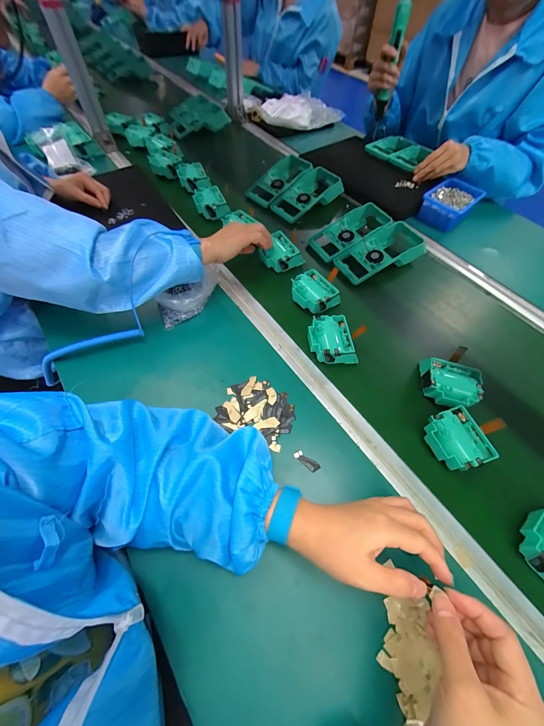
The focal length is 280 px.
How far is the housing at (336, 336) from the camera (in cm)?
46.0
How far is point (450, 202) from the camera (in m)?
0.67
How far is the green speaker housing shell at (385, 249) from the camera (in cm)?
58.3
